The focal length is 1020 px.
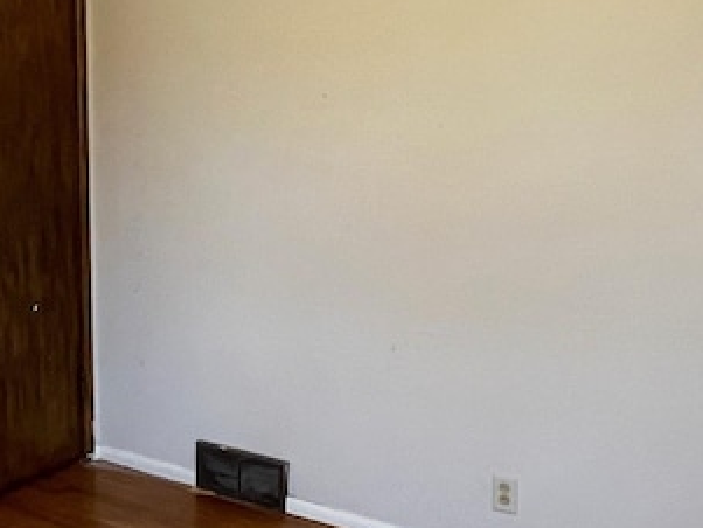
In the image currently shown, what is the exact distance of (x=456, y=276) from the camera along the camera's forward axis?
3.03 meters

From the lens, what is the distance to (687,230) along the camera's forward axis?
2714mm

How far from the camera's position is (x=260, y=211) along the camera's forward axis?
11.0ft

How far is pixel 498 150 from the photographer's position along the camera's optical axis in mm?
2926

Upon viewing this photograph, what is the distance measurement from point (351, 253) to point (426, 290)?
27 centimetres

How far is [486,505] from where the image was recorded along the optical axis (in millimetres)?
3094

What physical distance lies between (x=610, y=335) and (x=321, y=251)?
0.92 m

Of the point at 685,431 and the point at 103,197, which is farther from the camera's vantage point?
the point at 103,197

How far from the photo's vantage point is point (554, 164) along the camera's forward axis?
2858 millimetres

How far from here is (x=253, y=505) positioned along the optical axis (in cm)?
348

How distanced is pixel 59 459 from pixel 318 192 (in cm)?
145

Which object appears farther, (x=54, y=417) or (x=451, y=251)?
(x=54, y=417)

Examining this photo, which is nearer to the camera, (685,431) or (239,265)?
(685,431)

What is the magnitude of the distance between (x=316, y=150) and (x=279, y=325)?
0.59 meters

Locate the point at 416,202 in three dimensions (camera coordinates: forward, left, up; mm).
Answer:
(3069, -186, 180)

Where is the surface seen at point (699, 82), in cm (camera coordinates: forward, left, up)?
(266, -84, 44)

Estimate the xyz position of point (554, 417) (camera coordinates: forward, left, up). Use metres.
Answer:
(2.96, -0.56, -0.43)

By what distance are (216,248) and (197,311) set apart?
25 centimetres

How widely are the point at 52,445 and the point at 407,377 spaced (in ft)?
4.62

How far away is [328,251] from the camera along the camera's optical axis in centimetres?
325

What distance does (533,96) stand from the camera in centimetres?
286
